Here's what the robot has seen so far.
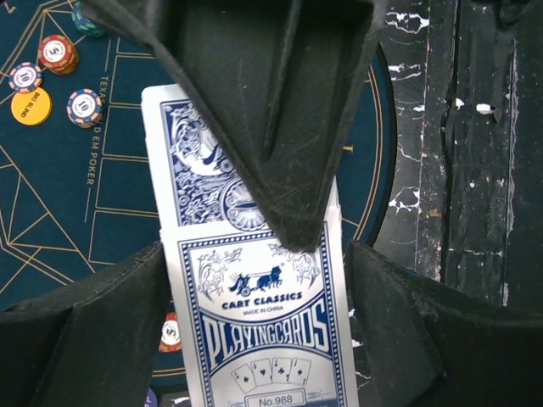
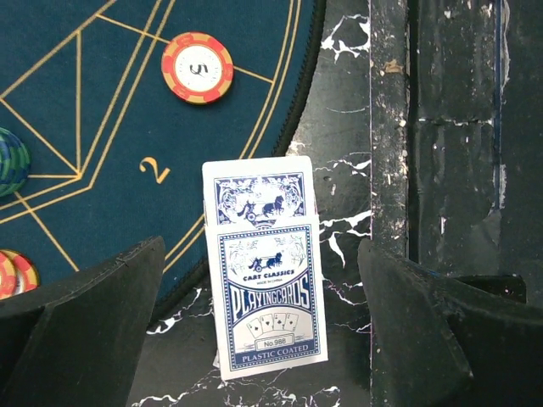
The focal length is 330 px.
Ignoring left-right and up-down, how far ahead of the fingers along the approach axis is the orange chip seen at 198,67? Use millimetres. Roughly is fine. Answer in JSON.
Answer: {"result_mm": 101}
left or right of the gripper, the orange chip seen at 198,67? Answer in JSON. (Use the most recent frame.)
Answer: {"result": "left"}
